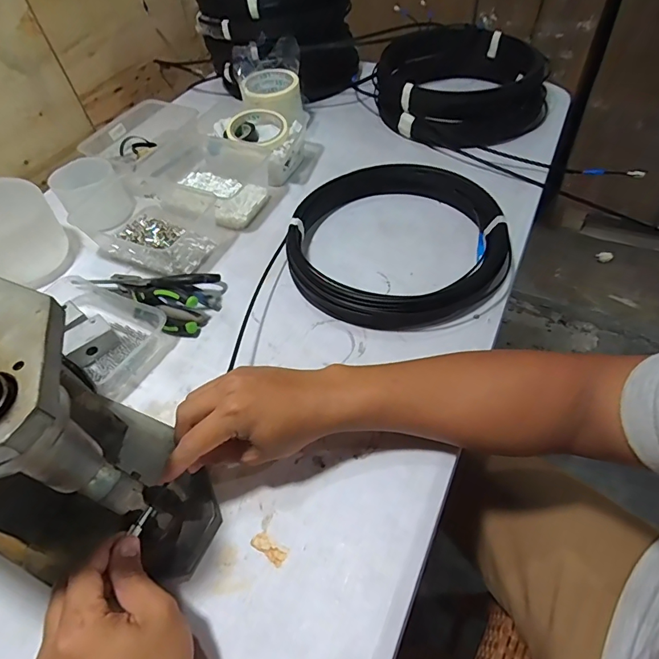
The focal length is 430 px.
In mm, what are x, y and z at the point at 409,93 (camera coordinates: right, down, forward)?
(128, -375, 679)

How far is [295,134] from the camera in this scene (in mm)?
676

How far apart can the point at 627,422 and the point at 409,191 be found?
0.438 m

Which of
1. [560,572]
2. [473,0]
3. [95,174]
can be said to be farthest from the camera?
[473,0]

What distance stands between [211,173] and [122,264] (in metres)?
0.208

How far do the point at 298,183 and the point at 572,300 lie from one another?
1091 millimetres

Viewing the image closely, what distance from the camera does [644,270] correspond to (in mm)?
1411

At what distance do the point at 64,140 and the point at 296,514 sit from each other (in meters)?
0.878

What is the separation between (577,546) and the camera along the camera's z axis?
0.449m

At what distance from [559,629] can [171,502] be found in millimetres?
394

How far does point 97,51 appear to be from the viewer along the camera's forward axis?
0.862 m

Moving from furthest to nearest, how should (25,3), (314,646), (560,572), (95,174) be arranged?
(25,3), (95,174), (560,572), (314,646)

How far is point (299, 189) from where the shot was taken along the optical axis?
685 mm

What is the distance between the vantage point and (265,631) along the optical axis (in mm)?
324

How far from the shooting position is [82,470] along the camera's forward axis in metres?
0.274

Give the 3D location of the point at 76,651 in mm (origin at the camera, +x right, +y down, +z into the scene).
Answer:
(-146, 185, 251)

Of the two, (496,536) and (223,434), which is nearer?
(223,434)

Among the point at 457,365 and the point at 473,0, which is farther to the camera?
the point at 473,0

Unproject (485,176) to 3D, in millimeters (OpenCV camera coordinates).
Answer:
(234, -228, 637)

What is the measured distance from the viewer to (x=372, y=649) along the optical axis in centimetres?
31.1

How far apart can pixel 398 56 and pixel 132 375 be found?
0.830 m

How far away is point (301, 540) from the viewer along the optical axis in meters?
0.366

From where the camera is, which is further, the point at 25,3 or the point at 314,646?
the point at 25,3
